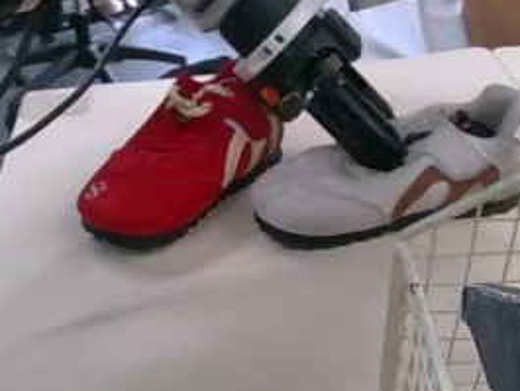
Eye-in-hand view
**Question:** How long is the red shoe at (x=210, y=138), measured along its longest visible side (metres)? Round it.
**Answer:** approx. 0.13 metres

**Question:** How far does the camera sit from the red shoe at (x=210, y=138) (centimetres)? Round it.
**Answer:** approx. 46 centimetres

